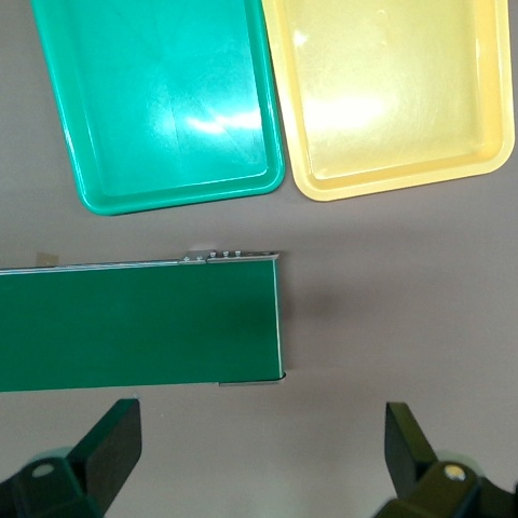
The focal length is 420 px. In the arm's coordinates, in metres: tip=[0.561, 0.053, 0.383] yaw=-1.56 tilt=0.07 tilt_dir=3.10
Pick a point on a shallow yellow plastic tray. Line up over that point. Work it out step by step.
Shallow yellow plastic tray: pixel (395, 86)
Spot straight below the gripper: (283, 250)
Error right in the image ≈ 0.137 m
Error up in the image ≈ 0.199 m
Image right, in the arm's axes = (cos(yaw), sin(yaw)) = (cos(-1.56), sin(-1.56)) = (0.011, -1.000)
Image up, in the arm's axes = (-sin(yaw), cos(yaw)) = (1.000, 0.011)
Move = error right × image right + error up × image up = 0.137 × (0.011, -1.000) + 0.199 × (1.000, 0.011) = (0.201, -0.135) m
New position = tip + move = (0.561, 0.053) + (0.201, -0.135) = (0.762, -0.082) m
Distance to move = √(0.201² + (-0.135)²) = 0.242 m
Already lined up (within 0.02 m)? 0.242 ≥ 0.02, so no
